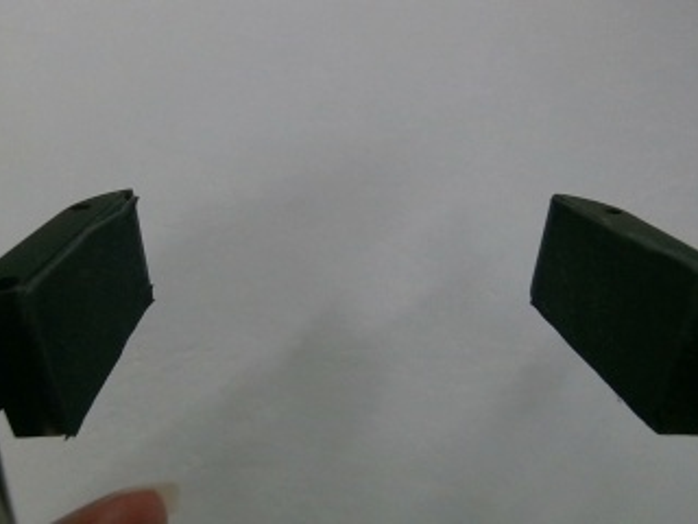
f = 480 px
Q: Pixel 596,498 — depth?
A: 0.120 m
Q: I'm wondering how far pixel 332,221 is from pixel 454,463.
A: 0.083 m
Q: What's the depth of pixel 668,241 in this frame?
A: 0.078 m
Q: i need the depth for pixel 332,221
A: 0.162 m
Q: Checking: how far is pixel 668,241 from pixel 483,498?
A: 0.077 m
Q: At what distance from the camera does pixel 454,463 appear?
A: 0.124 m
